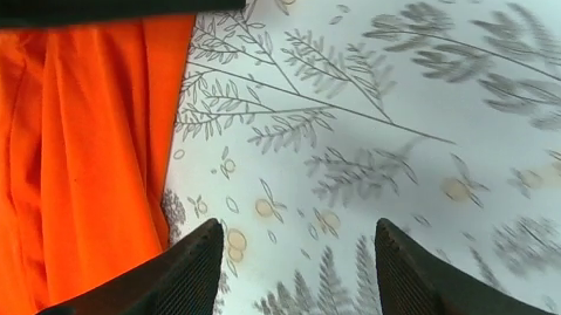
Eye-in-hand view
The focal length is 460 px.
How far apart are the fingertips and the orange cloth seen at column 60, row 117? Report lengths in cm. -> approximately 16.5 cm
